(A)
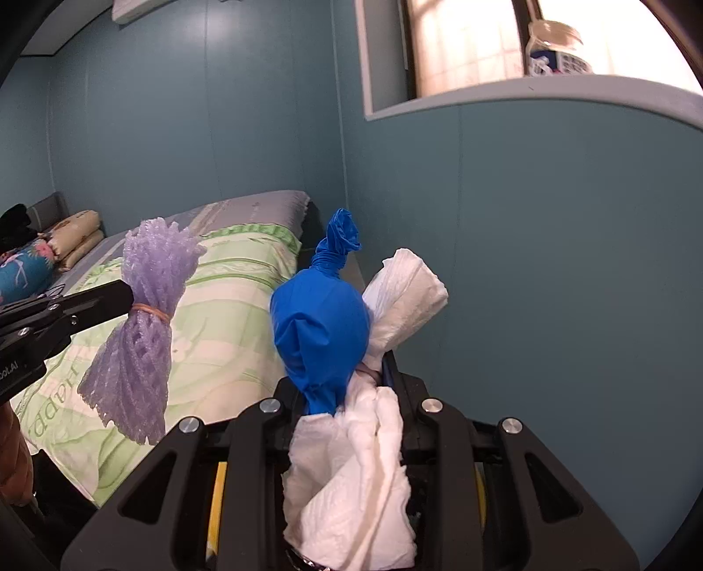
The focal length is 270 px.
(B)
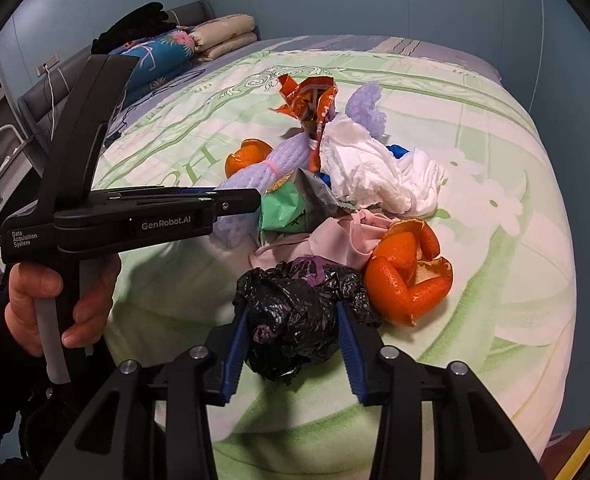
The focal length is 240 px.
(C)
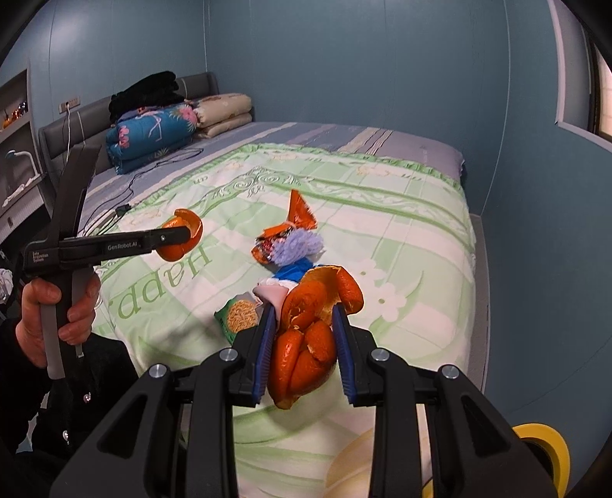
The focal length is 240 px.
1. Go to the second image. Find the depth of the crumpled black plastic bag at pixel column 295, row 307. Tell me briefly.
Close to 10.1 centimetres.
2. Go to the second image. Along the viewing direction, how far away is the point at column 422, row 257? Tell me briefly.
Depth: 13.2 centimetres.
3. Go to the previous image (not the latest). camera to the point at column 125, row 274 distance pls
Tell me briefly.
Its depth is about 19.2 centimetres.
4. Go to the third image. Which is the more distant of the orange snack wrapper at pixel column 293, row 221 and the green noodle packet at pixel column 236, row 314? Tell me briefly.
The more distant is the orange snack wrapper.
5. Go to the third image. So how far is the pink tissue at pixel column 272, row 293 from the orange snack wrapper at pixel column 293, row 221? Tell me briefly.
Close to 28.5 centimetres.
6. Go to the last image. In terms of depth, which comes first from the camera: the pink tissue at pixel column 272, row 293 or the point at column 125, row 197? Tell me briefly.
Should be the pink tissue at pixel column 272, row 293.
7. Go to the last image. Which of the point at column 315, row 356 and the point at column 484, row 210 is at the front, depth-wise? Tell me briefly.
The point at column 315, row 356 is closer.
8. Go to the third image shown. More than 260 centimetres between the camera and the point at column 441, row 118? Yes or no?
No
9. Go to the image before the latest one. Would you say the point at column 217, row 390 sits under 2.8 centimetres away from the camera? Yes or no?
No
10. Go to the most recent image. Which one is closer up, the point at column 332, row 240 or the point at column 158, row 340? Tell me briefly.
Pretty sure it's the point at column 158, row 340.
